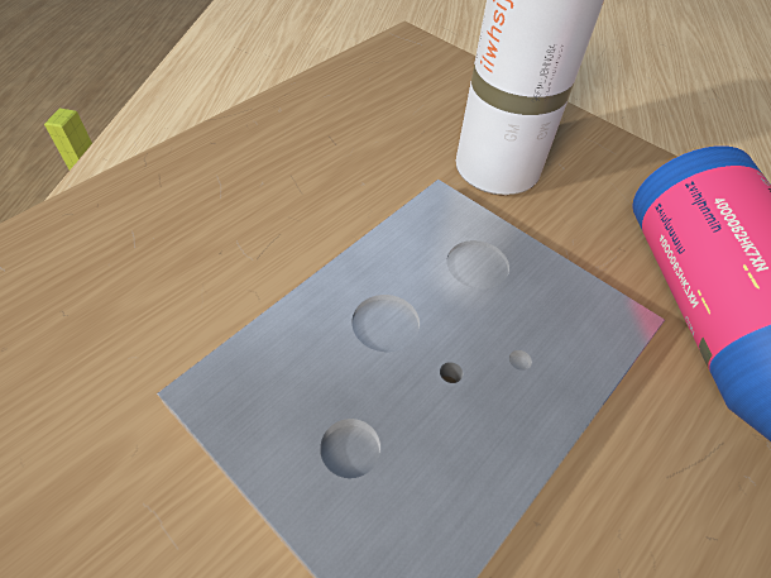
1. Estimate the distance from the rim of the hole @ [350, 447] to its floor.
Roughly 7 millimetres.
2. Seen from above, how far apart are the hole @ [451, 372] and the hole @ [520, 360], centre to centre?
Roughly 33 millimetres.
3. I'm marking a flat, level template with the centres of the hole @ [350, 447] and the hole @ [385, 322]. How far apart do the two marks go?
Roughly 62 millimetres.
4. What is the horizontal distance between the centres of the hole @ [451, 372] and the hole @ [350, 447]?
Roughly 55 millimetres.
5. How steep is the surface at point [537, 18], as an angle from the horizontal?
Roughly 90 degrees.
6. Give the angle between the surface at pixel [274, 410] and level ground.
Roughly 0 degrees.
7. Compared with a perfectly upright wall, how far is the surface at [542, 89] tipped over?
Roughly 0 degrees.
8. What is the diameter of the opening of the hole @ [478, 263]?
Roughly 32 millimetres.
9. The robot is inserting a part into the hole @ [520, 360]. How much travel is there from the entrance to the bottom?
Roughly 5 millimetres.
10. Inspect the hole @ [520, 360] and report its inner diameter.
Roughly 10 millimetres.
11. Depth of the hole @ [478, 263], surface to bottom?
Roughly 3 millimetres.
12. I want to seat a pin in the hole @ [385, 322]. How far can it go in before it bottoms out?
Roughly 4 millimetres.
